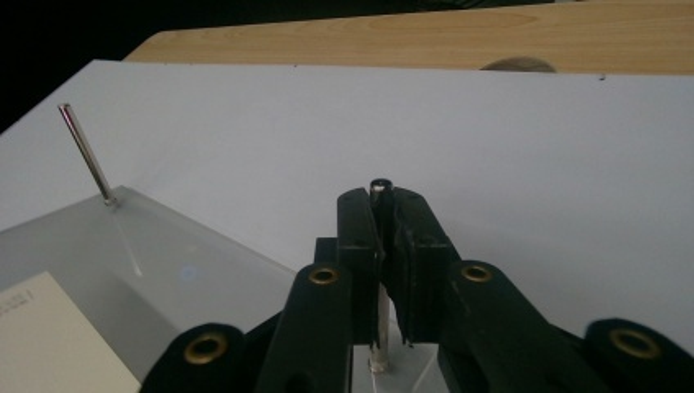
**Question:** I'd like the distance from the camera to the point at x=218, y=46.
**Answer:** around 41.2 cm

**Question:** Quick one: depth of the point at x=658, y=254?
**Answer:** around 11.8 cm

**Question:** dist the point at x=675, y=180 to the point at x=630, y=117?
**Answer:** around 3.6 cm

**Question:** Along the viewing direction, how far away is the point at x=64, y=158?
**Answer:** around 32.8 cm

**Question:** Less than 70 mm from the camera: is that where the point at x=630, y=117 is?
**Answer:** no

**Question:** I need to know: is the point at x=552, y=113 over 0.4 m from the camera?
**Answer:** no

